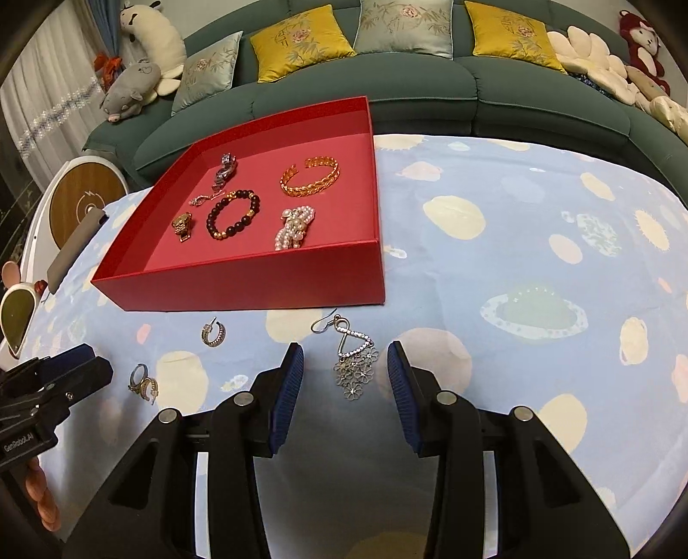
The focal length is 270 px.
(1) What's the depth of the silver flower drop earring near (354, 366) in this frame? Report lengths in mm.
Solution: approx. 129 millimetres
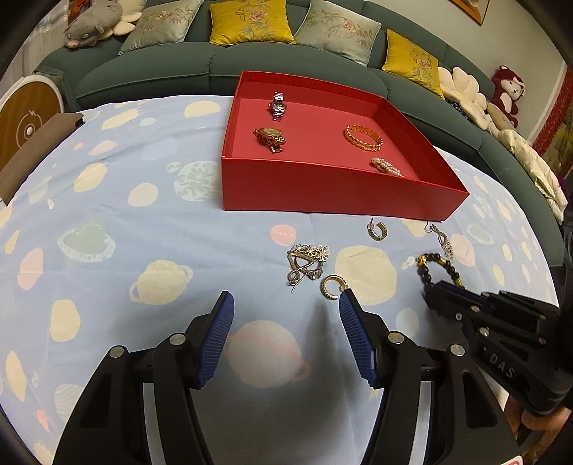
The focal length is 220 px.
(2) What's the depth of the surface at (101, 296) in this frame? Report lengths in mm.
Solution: approx. 106 millimetres
